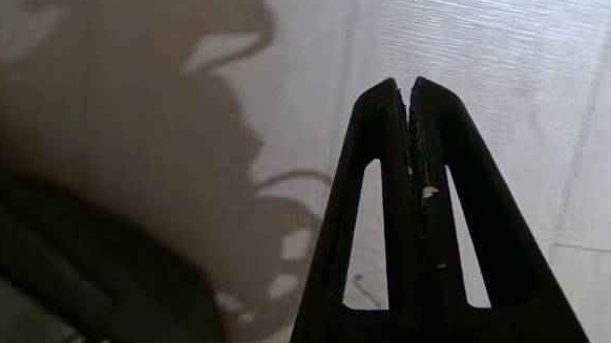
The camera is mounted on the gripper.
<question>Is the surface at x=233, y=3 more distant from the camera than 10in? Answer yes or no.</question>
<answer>Yes</answer>
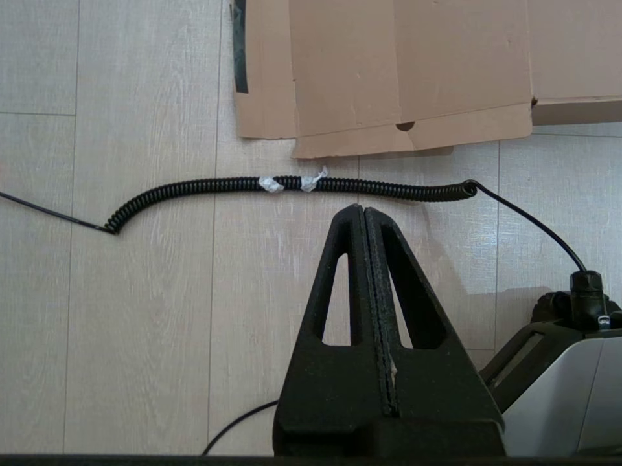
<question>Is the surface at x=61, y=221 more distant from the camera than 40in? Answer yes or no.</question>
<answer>No</answer>
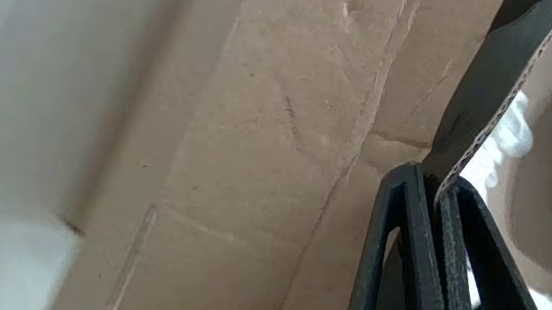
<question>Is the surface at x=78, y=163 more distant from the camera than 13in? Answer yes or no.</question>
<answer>Yes</answer>
